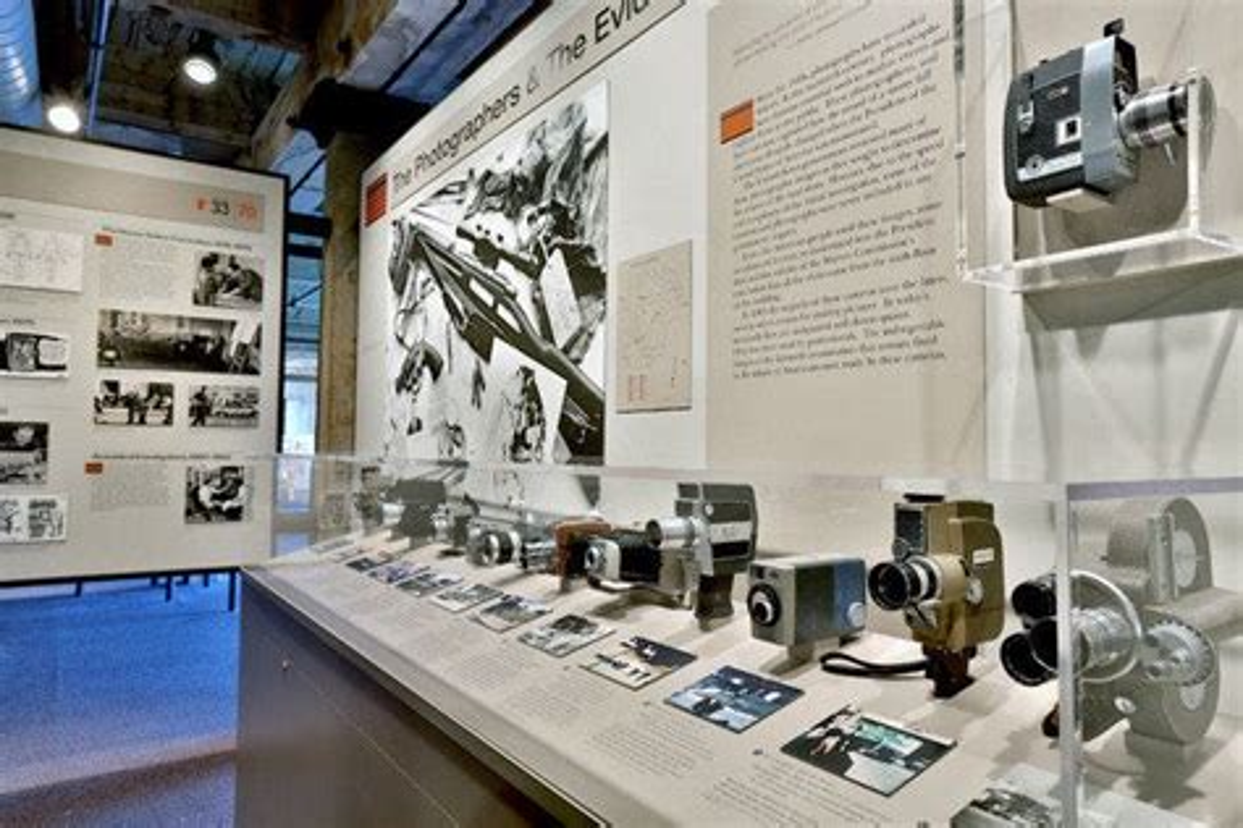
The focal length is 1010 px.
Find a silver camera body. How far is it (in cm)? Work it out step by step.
Location: (806, 601)
Endpoints: (748, 609), (866, 593)
Size in the image = √((866 - 748)² + (609 - 593)²) = 119 px
Physical size ≈ 11.9 cm
Depth = focal length · physical size / size in the image = 1010 · 11.9 / 119 = 101.0 cm
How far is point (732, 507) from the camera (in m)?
1.182
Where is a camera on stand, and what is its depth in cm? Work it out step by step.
Location: (1086, 124)
Endpoints: (1005, 179), (1204, 82)
Size in the image = √((1204 - 1005)² + (179 - 82)²) = 221 px
Physical size ≈ 20.4 cm
Depth = focal length · physical size / size in the image = 1010 · 20.4 / 221 = 93.2 cm
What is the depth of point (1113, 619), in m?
0.698
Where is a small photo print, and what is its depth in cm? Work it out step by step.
Location: (869, 750)
Endpoints: (785, 745), (942, 755)
Size in the image = √((942 - 785)² + (755 - 745)²) = 157 px
Physical size ≈ 13.0 cm
Depth = focal length · physical size / size in the image = 1010 · 13.0 / 157 = 83.6 cm
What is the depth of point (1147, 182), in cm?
94.7
